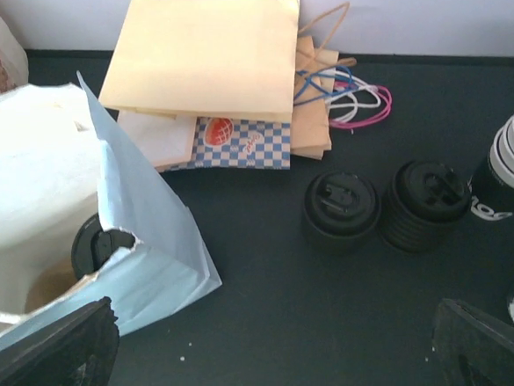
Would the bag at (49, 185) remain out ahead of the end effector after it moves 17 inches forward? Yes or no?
No
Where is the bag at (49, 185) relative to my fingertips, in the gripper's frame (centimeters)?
Left: 20.5 centimeters; down: 5.4 centimeters; forward: 21.2 centimeters
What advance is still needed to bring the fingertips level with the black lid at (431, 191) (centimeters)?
26.8 centimeters
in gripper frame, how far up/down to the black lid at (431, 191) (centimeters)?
Down: 8.2 centimeters
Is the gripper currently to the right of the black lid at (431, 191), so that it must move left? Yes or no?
No
